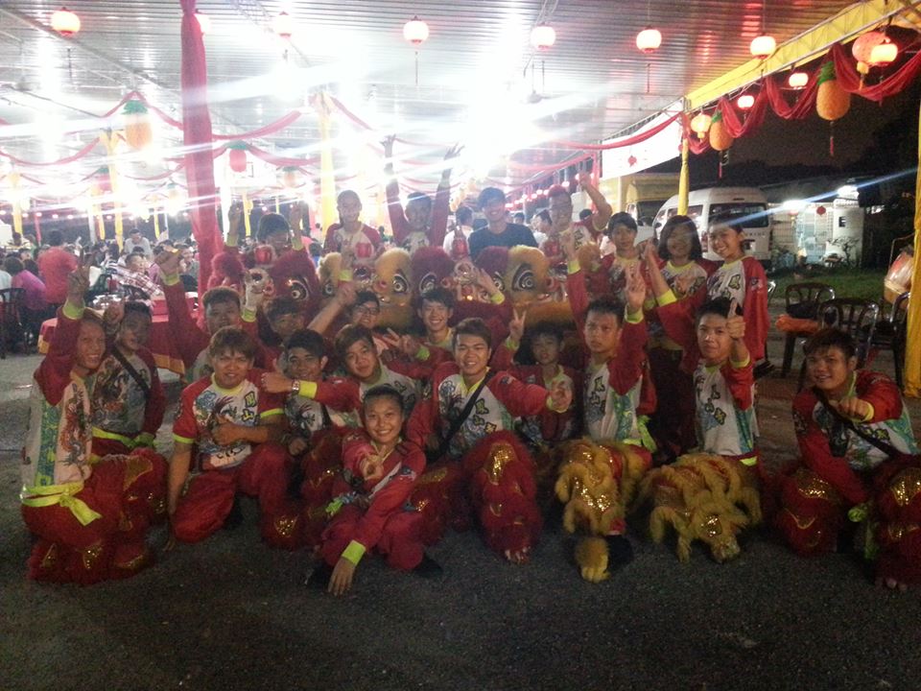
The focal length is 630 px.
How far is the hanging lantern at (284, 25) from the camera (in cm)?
742.6
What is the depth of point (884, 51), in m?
6.30
